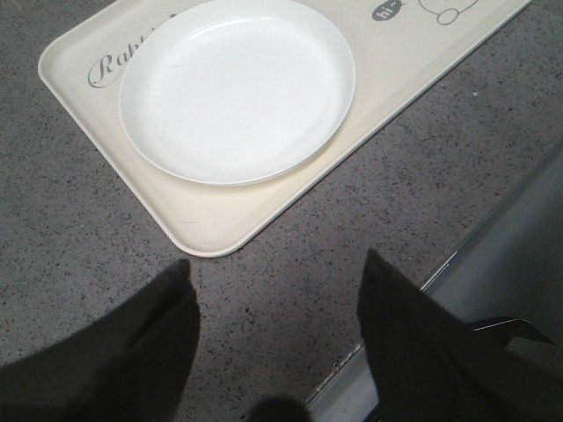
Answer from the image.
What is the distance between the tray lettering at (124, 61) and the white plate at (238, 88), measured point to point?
11.1 cm
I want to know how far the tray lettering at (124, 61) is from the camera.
38.1 cm
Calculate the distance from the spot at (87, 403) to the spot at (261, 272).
22.4 cm
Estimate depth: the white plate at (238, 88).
35.1 cm
